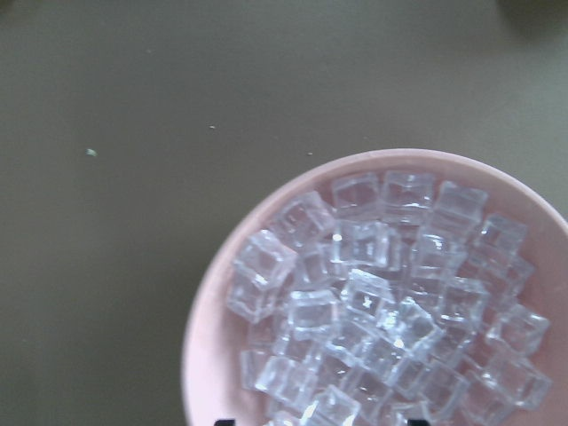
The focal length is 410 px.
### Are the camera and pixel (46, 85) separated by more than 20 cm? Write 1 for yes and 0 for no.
1

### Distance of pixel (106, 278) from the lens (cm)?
28.1

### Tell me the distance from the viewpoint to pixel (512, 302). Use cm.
23.0

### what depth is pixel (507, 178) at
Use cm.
18.6

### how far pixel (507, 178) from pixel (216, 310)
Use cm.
15.5

